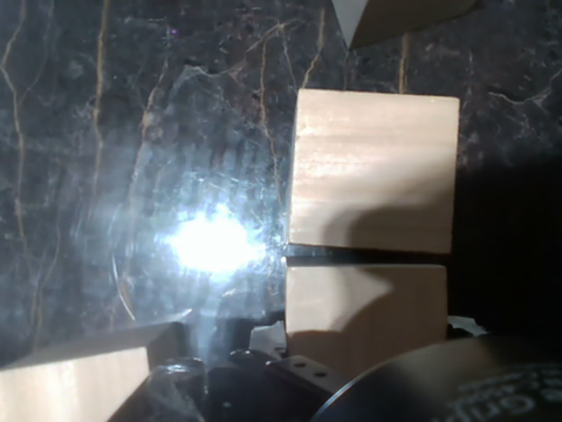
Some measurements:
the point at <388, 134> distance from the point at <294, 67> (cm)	7.9
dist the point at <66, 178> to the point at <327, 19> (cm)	14.8
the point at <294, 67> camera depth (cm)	25.9
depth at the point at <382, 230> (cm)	19.9
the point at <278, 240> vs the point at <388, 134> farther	point at <278, 240>
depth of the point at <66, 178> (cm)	25.4
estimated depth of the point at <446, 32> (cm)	26.1
